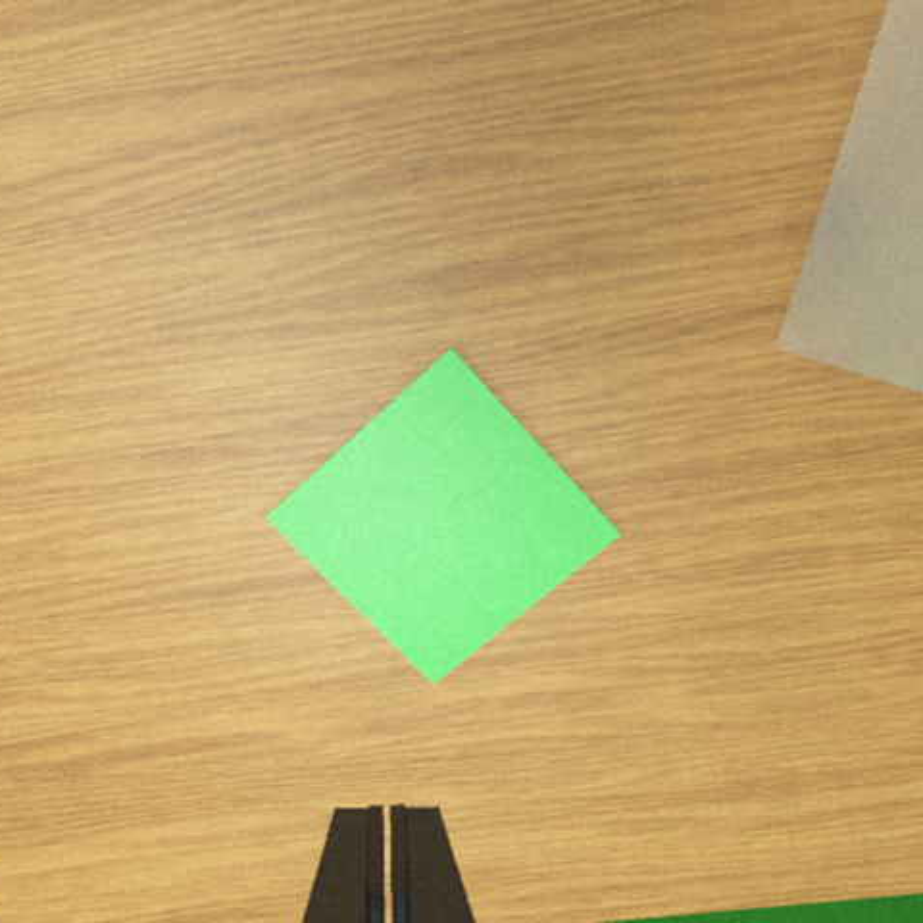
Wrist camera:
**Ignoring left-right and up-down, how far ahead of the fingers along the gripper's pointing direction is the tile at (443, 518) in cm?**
16.0 centimeters

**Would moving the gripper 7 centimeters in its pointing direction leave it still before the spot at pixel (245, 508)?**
Yes

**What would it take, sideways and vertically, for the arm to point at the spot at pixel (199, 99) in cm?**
Left 5.4 centimeters, up 11.8 centimeters

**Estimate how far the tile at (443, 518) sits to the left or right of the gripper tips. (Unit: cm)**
Right 2.0 centimeters

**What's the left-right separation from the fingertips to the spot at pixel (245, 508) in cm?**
Left 4.6 centimeters

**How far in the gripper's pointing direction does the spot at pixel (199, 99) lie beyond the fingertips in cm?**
16.6 centimeters

